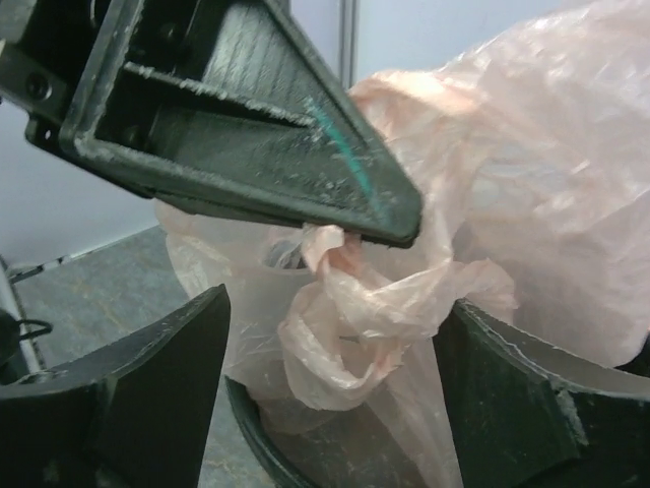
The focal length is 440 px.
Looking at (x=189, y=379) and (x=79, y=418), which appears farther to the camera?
(x=189, y=379)

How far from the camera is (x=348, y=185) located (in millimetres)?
104

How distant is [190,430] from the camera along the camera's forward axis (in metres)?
0.107

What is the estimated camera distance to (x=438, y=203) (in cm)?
10.8

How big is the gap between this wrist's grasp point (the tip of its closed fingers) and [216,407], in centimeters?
40.7

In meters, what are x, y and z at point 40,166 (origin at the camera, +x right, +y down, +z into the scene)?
(-0.443, -0.121, 0.686)

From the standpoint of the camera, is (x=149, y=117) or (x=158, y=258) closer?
(x=149, y=117)

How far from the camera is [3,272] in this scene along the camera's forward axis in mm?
675

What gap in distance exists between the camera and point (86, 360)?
3.39 inches

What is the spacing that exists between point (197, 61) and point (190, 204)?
40mm

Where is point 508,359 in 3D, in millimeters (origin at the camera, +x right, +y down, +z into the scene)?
(35, 22, 83)

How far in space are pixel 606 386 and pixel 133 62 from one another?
11.9cm

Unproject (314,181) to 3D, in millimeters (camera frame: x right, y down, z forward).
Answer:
(-2, -15, 106)

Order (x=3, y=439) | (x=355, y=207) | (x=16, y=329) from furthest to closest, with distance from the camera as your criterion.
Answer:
(x=16, y=329) → (x=355, y=207) → (x=3, y=439)

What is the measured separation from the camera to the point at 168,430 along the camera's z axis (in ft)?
0.307

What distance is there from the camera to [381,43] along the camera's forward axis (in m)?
0.874

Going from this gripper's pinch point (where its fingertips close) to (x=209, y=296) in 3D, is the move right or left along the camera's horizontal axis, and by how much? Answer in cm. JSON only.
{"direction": "left", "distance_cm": 3.5}

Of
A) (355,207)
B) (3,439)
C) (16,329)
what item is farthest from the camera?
(16,329)

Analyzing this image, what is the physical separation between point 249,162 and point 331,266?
3.3cm

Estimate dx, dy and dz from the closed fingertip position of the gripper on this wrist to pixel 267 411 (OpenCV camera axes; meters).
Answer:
(-0.028, 0.061, 0.056)

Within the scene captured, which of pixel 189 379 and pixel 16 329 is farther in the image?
pixel 16 329

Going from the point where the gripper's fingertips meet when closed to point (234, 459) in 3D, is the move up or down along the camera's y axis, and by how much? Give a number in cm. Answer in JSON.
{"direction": "down", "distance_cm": 20.5}

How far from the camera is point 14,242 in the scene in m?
0.716

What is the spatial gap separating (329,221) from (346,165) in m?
0.014

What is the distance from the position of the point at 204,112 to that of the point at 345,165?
0.040 m

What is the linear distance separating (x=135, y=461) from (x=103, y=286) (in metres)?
0.645

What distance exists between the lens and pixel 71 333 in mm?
581
